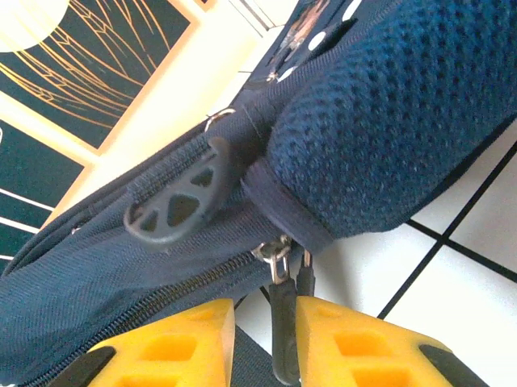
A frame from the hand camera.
If the zipper at (162,297) were knocked straight sideways toward the farther of the photo's left and right edges, which edge would it head for, right or left?
right
To shove the zipper at (162,297) toward the middle of the image, which side of it do you press on, right or left?
left
